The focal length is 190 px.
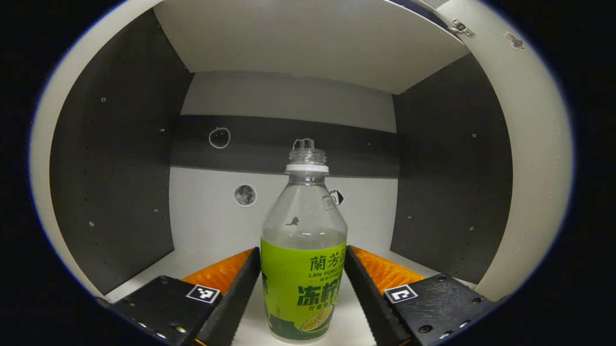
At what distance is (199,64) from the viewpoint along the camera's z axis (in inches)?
9.99

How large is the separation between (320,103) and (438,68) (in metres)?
0.257

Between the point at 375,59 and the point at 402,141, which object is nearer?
the point at 375,59

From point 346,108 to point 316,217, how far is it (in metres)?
0.307

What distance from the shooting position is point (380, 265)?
10.4 cm

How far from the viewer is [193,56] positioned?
22.3 cm

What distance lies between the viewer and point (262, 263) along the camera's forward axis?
10.9 cm

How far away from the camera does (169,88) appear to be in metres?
0.217

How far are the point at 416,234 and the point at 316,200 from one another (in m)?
0.305

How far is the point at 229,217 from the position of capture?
1.005 ft

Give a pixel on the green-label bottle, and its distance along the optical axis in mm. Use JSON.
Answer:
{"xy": [303, 251], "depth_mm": 96}

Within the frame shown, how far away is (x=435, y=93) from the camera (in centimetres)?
25.4

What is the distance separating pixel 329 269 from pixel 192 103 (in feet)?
1.218

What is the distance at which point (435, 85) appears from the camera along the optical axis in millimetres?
248

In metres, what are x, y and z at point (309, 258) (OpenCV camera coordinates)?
(0.001, 0.055, 0.095)

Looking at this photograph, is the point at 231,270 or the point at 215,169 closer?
the point at 231,270

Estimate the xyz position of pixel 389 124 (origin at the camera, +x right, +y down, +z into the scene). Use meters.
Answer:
(0.182, -0.122, 0.376)

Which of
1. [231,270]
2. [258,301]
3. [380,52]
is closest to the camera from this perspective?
[231,270]
